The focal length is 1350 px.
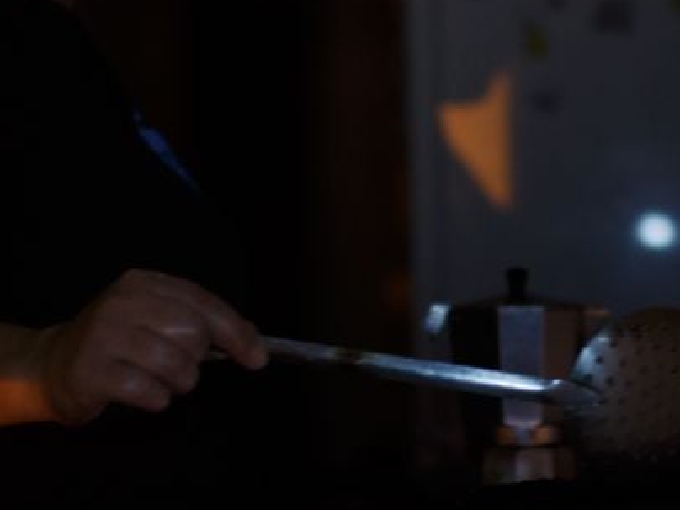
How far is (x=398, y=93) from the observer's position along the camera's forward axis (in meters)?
4.39

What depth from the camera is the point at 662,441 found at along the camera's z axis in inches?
36.2

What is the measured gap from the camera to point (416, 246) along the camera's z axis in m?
2.12

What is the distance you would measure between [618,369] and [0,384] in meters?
0.41

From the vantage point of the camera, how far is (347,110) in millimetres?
4508

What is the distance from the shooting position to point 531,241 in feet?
6.79

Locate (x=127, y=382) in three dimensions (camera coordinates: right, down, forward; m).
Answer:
(-0.11, 0.07, 0.71)

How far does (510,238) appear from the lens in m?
2.07

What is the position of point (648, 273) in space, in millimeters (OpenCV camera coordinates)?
(471, 28, 2045)

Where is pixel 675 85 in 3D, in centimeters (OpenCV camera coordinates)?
(52, -26, 206)

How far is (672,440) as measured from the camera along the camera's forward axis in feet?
3.02

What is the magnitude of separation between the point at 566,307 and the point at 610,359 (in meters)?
0.36

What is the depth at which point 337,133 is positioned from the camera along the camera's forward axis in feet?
14.9

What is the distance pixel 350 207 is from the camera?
448 centimetres
